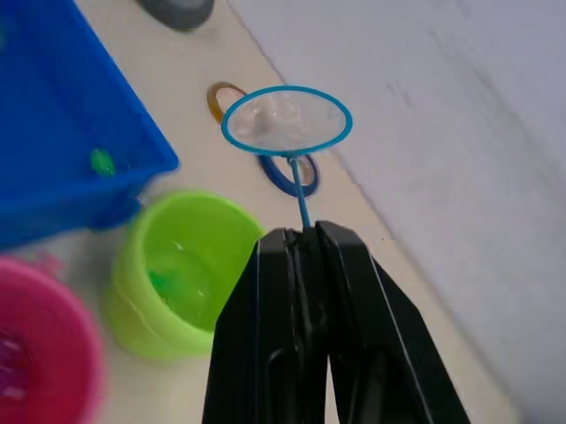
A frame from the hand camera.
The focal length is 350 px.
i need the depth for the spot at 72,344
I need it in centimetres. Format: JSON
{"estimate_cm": 20}
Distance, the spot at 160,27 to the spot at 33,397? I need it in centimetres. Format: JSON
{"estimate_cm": 48}
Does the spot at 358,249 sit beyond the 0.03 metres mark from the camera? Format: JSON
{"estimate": true}
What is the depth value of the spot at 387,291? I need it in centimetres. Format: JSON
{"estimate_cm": 7}
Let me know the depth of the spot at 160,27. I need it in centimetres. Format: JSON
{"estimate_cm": 50}
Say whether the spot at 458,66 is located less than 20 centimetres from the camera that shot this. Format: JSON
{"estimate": false}
